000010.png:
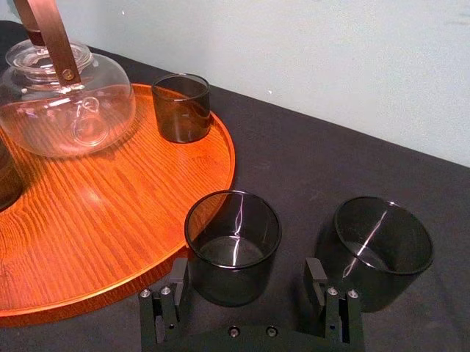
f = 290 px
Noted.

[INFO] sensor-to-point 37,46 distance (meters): 0.292
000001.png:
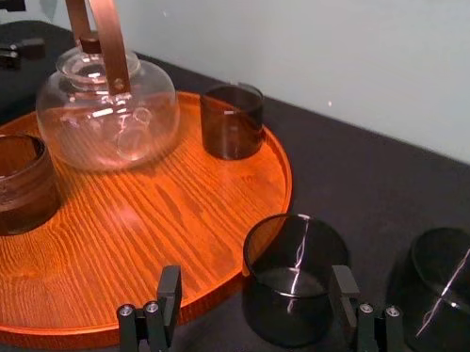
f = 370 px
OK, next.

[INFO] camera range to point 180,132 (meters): 0.439
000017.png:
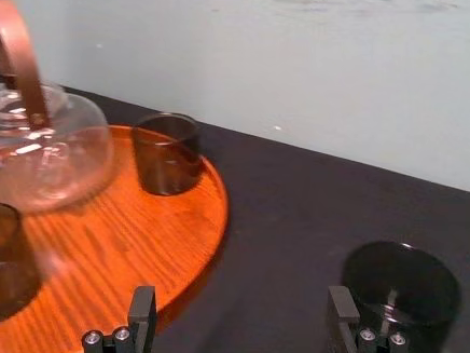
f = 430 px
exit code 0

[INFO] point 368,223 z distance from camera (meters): 0.379
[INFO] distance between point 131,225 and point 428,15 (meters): 0.326
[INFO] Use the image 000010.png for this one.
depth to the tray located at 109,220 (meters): 0.262
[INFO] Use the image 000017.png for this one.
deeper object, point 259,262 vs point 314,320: point 259,262
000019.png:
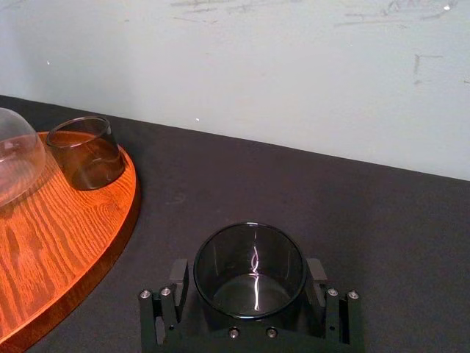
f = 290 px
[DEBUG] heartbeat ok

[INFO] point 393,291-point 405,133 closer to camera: point 393,291
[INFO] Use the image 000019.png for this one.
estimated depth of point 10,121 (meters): 0.321
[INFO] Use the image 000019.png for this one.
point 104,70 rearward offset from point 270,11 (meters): 0.152
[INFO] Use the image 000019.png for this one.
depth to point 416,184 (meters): 0.296
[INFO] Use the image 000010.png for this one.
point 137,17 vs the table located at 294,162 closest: table located at 294,162
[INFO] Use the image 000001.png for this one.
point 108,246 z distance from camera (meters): 0.303
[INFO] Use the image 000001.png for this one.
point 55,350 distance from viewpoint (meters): 0.237
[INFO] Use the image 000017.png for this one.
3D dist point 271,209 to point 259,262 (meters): 0.073
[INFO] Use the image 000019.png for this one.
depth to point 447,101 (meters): 0.275
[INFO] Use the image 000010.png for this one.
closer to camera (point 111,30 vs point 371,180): point 371,180
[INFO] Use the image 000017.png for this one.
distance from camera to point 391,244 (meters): 0.269
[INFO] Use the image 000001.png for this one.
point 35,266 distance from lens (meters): 0.287
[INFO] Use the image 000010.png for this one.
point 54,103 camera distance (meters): 0.284
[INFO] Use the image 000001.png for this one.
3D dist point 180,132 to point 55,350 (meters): 0.263
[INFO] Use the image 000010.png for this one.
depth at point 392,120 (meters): 0.372
